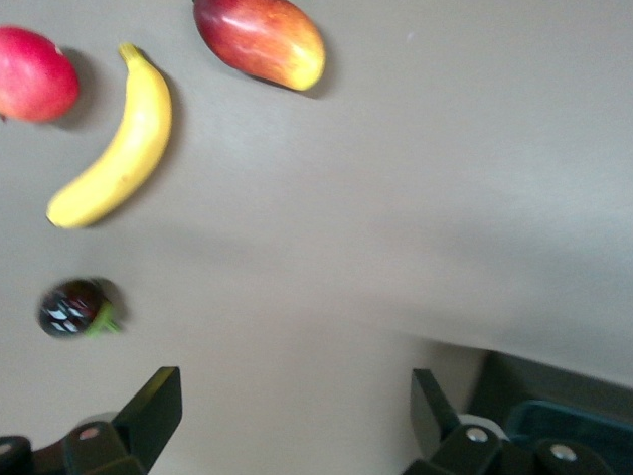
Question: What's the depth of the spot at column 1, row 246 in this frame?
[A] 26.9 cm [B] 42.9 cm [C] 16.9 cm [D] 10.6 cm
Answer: [B]

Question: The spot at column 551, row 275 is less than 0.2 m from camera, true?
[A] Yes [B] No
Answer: [B]

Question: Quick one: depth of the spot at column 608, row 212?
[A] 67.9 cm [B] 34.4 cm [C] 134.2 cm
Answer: [B]

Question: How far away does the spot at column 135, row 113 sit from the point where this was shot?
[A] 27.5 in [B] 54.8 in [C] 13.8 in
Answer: [C]

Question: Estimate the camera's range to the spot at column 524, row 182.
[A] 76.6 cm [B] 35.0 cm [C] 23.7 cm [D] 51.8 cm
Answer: [B]

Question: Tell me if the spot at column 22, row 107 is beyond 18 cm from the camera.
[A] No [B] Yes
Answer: [B]

